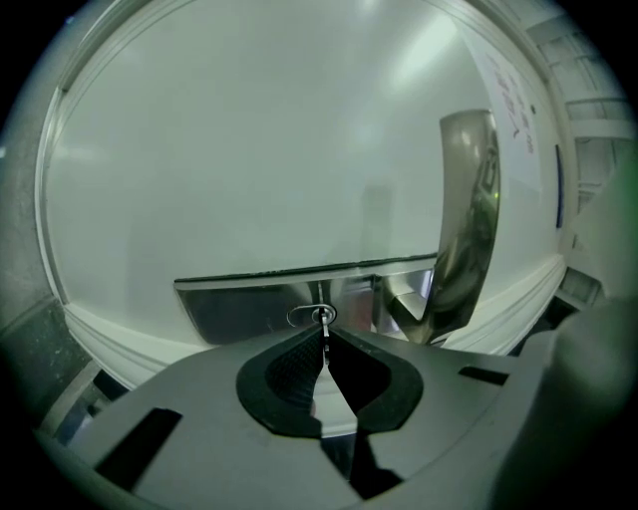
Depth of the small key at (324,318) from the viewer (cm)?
about 12.1cm
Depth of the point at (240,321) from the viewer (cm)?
about 12.2cm
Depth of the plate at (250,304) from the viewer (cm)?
about 10.6cm
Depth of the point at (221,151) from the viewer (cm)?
about 8.1cm
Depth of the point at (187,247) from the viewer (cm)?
about 9.7cm
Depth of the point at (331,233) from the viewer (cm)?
about 10.4cm
